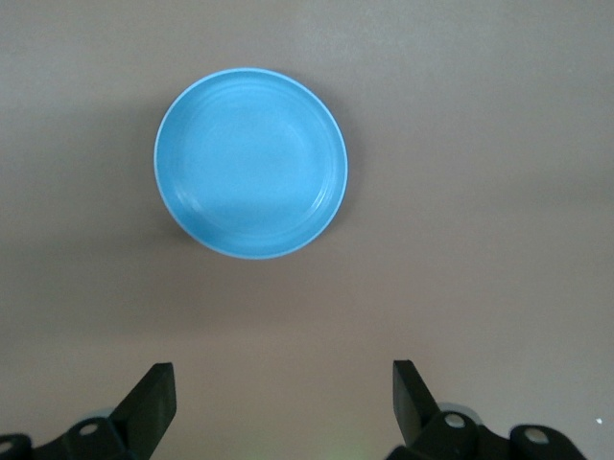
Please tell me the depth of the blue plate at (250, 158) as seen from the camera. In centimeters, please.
~39.4 cm

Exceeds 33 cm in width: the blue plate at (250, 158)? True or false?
False

